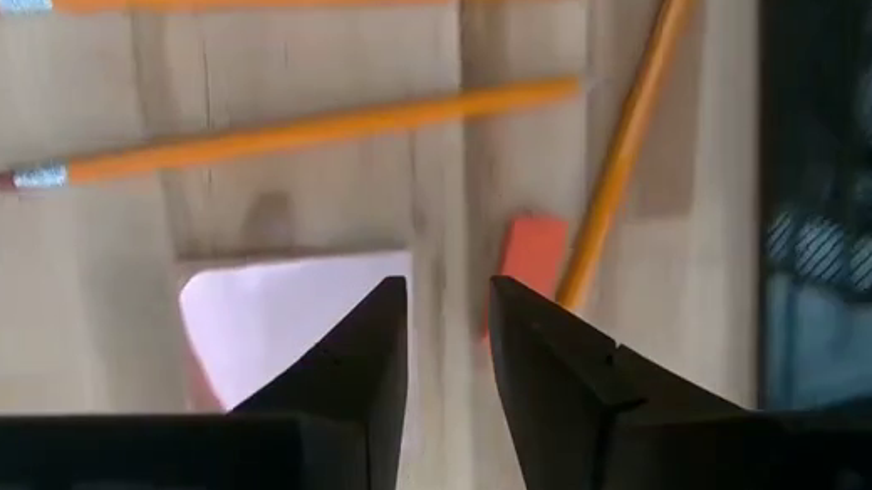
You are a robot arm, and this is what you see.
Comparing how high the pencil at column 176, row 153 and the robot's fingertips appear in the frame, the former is higher.
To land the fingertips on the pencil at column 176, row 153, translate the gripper 7.9 cm to the left, 1.2 cm up and 6.3 cm forward.
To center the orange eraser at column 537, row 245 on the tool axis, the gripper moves 3.6 cm to the right and 2.7 cm down.
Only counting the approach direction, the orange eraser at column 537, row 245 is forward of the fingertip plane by 7.9 cm.
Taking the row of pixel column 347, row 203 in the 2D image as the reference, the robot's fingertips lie below it.
